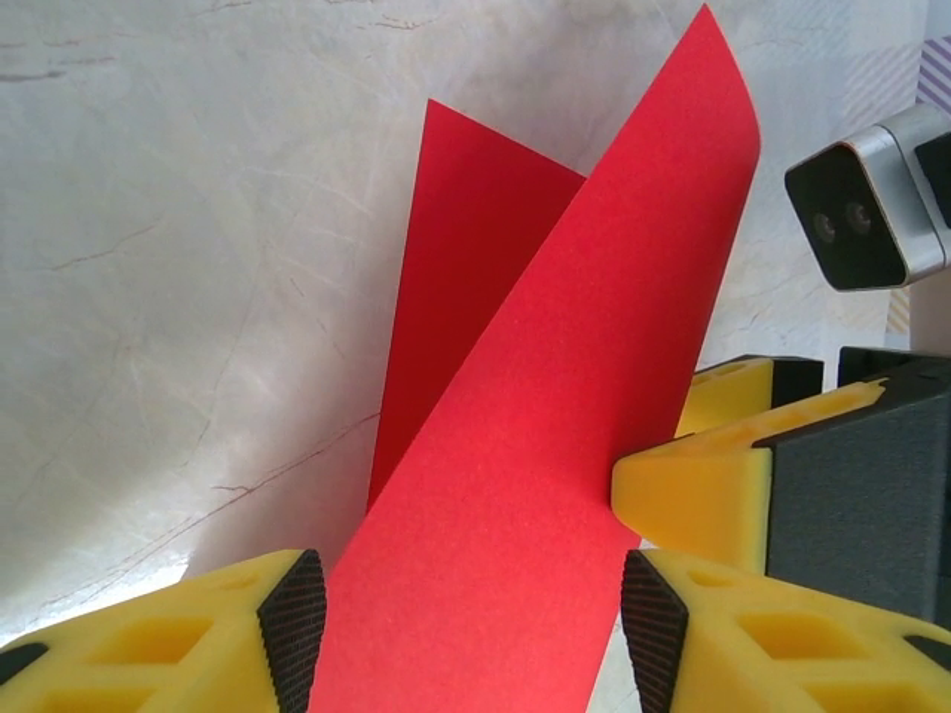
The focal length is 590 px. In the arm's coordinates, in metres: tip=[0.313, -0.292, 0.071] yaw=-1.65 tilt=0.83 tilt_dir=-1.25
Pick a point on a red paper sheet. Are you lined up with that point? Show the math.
Red paper sheet: pixel (473, 585)
Where the gripper would land if lowered vertically: (366, 524)
Error right in the image ~ 0.022 m
Error up in the image ~ -0.019 m
Image right, in the arm's axes = (cos(yaw), sin(yaw)) = (cos(-1.65), sin(-1.65)) = (-0.079, -0.997)
Image up, in the arm's axes = (-sin(yaw), cos(yaw)) = (0.997, -0.079)
Move = error right * image right + error up * image up = 0.022 * (-0.079, -0.997) + (-0.019) * (0.997, -0.079) = (-0.021, -0.020) m
New position = tip + move = (0.313, -0.292) + (-0.021, -0.020) = (0.292, -0.312) m
Distance to move = sqrt((-0.021)**2 + (-0.020)**2) = 0.029 m
Lined up (within 0.02 m)? 0.029 >= 0.02, so no
